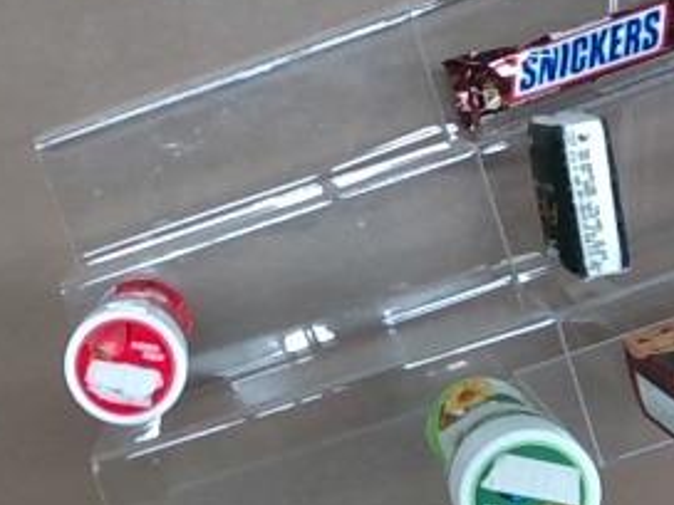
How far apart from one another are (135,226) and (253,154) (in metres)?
0.081

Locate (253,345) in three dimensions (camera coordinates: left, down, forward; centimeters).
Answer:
(4.9, 5.5, 58.2)

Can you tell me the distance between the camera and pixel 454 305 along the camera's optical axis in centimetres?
58.5

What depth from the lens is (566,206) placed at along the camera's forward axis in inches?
17.95

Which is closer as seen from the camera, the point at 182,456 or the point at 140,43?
the point at 182,456

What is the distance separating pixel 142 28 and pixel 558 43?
0.228 m

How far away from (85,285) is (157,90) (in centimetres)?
12.2

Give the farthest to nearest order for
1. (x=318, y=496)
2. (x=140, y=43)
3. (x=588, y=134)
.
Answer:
(x=140, y=43) → (x=318, y=496) → (x=588, y=134)

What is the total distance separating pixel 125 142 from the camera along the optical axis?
0.560 metres

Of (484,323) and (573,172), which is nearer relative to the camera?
(573,172)

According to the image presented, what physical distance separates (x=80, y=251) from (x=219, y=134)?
0.107 meters

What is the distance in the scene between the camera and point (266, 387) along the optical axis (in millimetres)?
559

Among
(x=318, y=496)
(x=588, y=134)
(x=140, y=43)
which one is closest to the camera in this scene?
(x=588, y=134)

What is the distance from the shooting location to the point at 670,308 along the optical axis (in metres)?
0.567

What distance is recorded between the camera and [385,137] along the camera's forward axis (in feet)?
1.871

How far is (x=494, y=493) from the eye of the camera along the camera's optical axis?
0.360m

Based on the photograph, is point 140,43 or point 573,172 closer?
point 573,172

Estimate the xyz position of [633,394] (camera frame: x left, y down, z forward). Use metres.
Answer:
(-0.137, 0.067, 0.483)

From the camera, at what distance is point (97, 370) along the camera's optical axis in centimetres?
42.7

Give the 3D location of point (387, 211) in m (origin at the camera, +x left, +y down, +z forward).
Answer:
(-0.029, -0.024, 0.578)

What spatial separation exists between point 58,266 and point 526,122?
28.0 centimetres

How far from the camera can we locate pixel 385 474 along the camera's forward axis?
0.500 meters

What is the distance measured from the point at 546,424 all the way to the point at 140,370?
0.175 meters
